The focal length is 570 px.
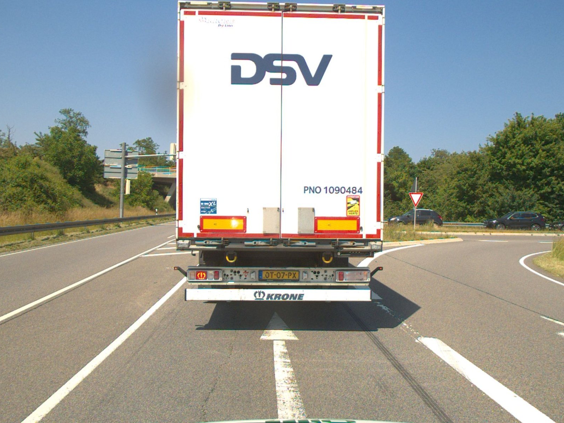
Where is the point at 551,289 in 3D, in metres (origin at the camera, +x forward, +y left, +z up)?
(12.05, -5.69, -1.58)

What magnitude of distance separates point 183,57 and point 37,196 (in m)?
30.8

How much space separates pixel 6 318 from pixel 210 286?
3026 millimetres

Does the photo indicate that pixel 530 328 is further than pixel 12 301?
No

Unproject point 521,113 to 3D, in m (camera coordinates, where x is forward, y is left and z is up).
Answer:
(53.93, -22.64, 8.87)

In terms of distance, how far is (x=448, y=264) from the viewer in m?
17.2

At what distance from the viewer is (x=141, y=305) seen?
9.07 m

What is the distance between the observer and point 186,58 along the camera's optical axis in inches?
278

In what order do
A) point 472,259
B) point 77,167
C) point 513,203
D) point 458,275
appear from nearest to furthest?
point 458,275
point 472,259
point 513,203
point 77,167

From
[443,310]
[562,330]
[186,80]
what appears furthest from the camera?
[443,310]

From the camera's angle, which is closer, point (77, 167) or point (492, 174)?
point (492, 174)

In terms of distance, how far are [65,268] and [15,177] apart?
22.2 m

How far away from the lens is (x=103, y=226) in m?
35.0

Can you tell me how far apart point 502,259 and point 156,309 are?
14.9m

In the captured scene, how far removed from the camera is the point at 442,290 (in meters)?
11.3

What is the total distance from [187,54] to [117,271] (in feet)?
26.3

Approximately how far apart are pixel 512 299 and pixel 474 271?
201 inches

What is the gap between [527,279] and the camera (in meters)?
14.0

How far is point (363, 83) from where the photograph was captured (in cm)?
745

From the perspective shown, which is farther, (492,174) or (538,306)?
(492,174)

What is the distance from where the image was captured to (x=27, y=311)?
8423 mm

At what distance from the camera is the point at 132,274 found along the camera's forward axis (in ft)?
43.2

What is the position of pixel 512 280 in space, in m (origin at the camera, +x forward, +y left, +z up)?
(13.52, -5.45, -1.56)
